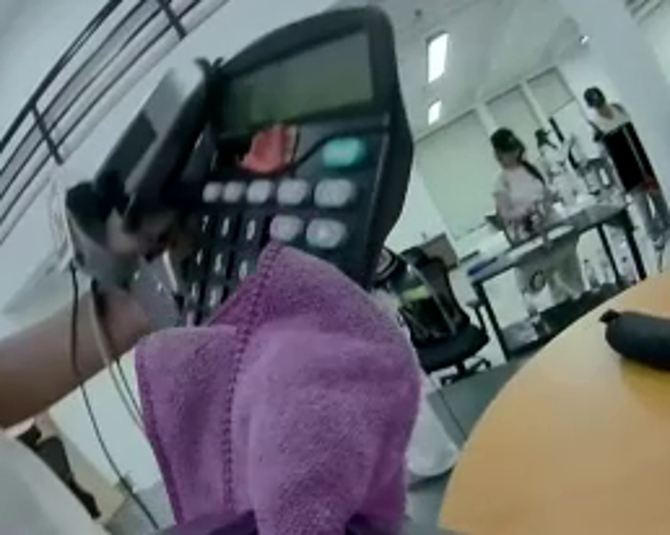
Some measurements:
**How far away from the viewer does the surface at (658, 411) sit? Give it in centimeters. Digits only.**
36.4

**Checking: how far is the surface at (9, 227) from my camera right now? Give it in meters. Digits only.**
3.084

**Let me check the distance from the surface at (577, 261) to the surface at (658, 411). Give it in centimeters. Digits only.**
228.8

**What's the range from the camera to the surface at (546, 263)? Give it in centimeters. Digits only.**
219.4

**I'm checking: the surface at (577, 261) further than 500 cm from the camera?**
No.

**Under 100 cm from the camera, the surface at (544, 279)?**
No.

